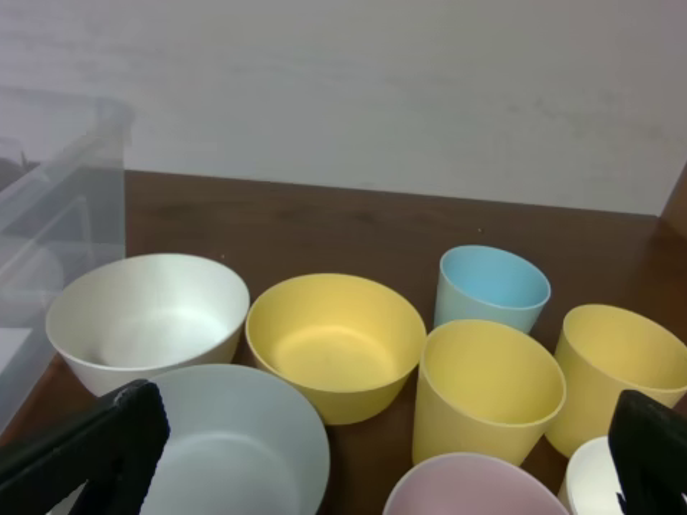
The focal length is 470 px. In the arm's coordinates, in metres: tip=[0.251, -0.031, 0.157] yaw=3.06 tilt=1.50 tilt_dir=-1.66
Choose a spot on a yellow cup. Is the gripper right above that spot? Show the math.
Yellow cup: pixel (492, 387)
Going straight down, the gripper lands: below the image
Error right in the image ≈ 0.079 m
Error up in the image ≈ 0.143 m
Image right, in the arm's axes = (cos(yaw), sin(yaw)) = (cos(3.06), sin(3.06)) = (-0.997, 0.082)
Image up, in the arm's axes = (-sin(yaw), cos(yaw)) = (-0.082, -0.997)
Move = error right × image right + error up × image up = 0.079 × (-0.997, 0.082) + 0.143 × (-0.082, -0.997) = (-0.090, -0.136) m
Target = tip + move = (0.251, -0.031) + (-0.090, -0.136) = (0.161, -0.167) m
Length of the move = √((-0.090)² + (-0.136)²) = 0.163 m
Lined up (within 0.02 m)? 0.163 ≥ 0.02, so no
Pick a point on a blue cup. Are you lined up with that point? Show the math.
Blue cup: pixel (495, 286)
Going straight down, the gripper lands: below the image
Error right in the image ≈ 0.095 m
Error up in the image ≈ 0.233 m
Image right, in the arm's axes = (cos(yaw), sin(yaw)) = (cos(3.06), sin(3.06)) = (-0.997, 0.082)
Image up, in the arm's axes = (-sin(yaw), cos(yaw)) = (-0.082, -0.997)
Move = error right × image right + error up × image up = 0.095 × (-0.997, 0.082) + 0.233 × (-0.082, -0.997) = (-0.114, -0.225) m
Target = tip + move = (0.251, -0.031) + (-0.114, -0.225) = (0.137, -0.256) m
Length of the move = √((-0.114)² + (-0.225)²) = 0.252 m
Lined up (within 0.02 m)? 0.252 ≥ 0.02, so no
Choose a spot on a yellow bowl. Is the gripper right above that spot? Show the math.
Yellow bowl: pixel (335, 330)
Going straight down, the gripper lands: below the image
Error right in the image ≈ -0.023 m
Error up in the image ≈ 0.226 m
Image right, in the arm's axes = (cos(yaw), sin(yaw)) = (cos(3.06), sin(3.06)) = (-0.997, 0.082)
Image up, in the arm's axes = (-sin(yaw), cos(yaw)) = (-0.082, -0.997)
Move = error right × image right + error up × image up = -0.023 × (-0.997, 0.082) + 0.226 × (-0.082, -0.997) = (0.004, -0.227) m
Target = tip + move = (0.251, -0.031) + (0.004, -0.227) = (0.255, -0.258) m
Length of the move = √(0.004² + (-0.227)²) = 0.227 m
Lined up (within 0.02 m)? 0.227 ≥ 0.02, so no
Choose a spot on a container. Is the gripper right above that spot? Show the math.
Container: pixel (22, 146)
Going straight down, the gripper lands: below the image
Error right in the image ≈ -0.275 m
Error up in the image ≈ 0.282 m
Image right, in the arm's axes = (cos(yaw), sin(yaw)) = (cos(3.06), sin(3.06)) = (-0.997, 0.082)
Image up, in the arm's axes = (-sin(yaw), cos(yaw)) = (-0.082, -0.997)
Move = error right × image right + error up × image up = -0.275 × (-0.997, 0.082) + 0.282 × (-0.082, -0.997) = (0.251, -0.304) m
Target = tip + move = (0.251, -0.031) + (0.251, -0.304) = (0.502, -0.335) m
Length of the move = √(0.251² + (-0.304)²) = 0.394 m
Lined up (within 0.02 m)? 0.394 ≥ 0.02, so no
